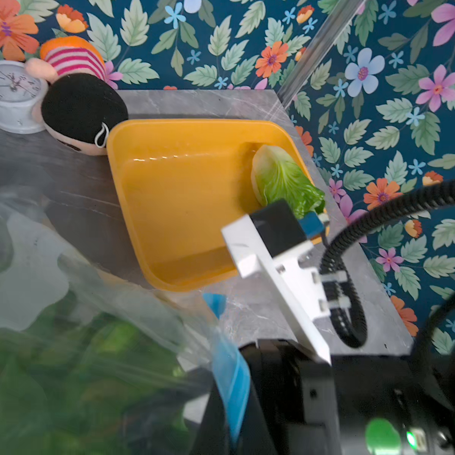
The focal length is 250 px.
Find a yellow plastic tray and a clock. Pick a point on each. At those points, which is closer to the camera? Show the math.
Yellow plastic tray: at (179, 163), depth ≈ 46.0 cm
Clock: at (10, 92), depth ≈ 33.4 cm
Depths: 33.4 < 46.0
Closer: clock
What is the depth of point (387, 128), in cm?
56.3
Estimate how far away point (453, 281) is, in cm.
53.4
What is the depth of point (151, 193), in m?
0.42
